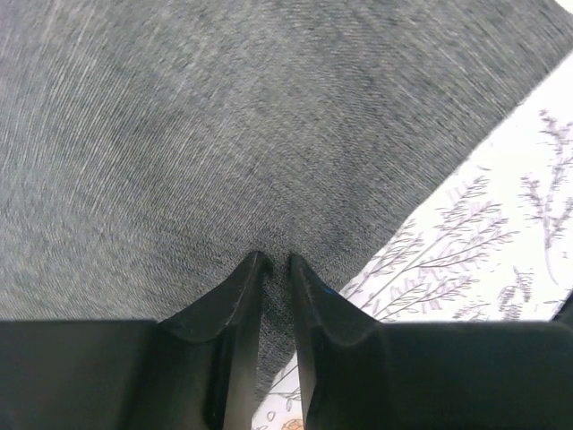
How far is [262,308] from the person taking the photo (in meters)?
0.16

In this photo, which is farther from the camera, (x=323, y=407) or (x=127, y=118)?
(x=127, y=118)

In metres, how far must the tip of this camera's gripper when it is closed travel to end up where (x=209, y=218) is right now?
0.03

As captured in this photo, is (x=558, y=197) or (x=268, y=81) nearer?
(x=268, y=81)

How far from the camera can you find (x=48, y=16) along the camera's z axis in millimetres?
112

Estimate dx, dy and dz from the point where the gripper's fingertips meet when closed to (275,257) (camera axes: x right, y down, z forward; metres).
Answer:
(0.000, -0.001, -0.001)

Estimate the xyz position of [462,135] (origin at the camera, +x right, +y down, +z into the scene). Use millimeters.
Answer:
(73, -33, 138)

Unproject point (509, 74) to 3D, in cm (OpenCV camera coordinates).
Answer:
(8.7, -5.4, 13.1)

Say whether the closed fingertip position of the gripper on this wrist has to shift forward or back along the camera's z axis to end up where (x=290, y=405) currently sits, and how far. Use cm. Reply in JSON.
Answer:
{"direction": "forward", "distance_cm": 3.7}

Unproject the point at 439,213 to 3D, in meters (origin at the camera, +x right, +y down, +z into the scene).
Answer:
(0.069, -0.002, 0.151)

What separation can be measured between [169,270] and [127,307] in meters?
0.03

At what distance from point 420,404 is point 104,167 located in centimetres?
13.0

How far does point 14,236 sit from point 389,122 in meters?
0.15

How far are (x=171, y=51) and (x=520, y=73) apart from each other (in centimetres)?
12.9

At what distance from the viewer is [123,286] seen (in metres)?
0.14

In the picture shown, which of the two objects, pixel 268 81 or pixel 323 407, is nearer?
pixel 323 407

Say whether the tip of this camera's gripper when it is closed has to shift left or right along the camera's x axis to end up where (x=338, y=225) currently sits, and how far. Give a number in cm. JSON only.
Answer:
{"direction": "right", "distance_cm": 2.6}

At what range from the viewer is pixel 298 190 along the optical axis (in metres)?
0.14

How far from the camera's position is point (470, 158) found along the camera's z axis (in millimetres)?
143

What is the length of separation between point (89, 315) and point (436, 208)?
15.5 cm

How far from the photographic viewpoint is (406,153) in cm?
13.8

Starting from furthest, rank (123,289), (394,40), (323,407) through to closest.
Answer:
(123,289), (394,40), (323,407)

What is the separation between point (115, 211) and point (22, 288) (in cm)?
5.3

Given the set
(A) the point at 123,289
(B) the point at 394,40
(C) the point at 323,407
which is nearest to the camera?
(C) the point at 323,407

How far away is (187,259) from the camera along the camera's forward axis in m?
0.14

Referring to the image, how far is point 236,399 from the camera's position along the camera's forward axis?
6.7cm

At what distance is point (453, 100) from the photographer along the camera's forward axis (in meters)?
0.13
